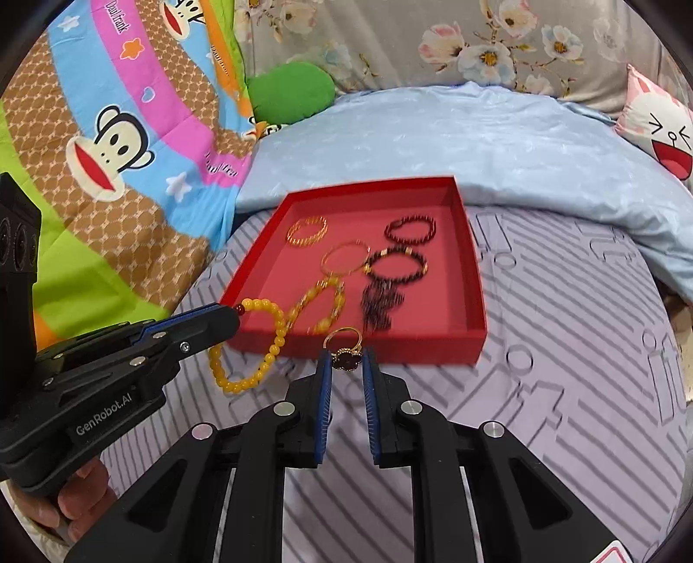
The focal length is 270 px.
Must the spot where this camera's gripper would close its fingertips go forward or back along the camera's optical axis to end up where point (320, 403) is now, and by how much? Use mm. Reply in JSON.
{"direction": "back", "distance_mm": 44}

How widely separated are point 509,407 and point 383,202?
29.6cm

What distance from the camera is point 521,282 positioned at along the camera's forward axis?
0.765 feet

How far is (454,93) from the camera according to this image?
0.681 meters

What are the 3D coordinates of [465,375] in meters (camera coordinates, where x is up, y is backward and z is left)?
(-0.067, -0.193, -0.094)

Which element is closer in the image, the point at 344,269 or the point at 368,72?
the point at 344,269

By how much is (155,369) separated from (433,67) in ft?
3.730

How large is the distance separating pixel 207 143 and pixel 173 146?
0.288 feet

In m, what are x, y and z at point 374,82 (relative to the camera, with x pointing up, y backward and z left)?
(0.826, -0.825, -0.104)

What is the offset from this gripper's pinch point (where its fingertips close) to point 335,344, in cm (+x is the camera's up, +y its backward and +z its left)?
(-0.2, -6.5, 1.0)

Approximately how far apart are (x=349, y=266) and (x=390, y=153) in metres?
0.253

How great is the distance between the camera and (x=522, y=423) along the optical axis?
153mm

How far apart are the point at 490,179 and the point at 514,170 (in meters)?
0.060

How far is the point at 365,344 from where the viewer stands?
192 millimetres

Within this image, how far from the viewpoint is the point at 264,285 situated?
1.052 feet

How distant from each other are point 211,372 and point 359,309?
0.175 meters

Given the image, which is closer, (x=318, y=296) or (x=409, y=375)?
(x=409, y=375)

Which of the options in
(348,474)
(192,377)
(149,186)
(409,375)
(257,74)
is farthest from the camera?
(257,74)

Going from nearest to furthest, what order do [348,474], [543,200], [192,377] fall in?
[348,474] < [192,377] < [543,200]

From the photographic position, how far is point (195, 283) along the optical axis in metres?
0.376

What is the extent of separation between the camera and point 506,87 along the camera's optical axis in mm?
656

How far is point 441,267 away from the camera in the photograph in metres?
0.273

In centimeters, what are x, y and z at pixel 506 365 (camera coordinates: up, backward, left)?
(-6.1, -18.7, -13.1)

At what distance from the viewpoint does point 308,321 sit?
0.878 feet

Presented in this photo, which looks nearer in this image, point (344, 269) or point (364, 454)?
point (364, 454)

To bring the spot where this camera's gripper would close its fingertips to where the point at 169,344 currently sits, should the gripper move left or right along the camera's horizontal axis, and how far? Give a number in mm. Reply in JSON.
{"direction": "left", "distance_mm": 75}

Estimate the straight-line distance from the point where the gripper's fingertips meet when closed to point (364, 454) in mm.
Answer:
96
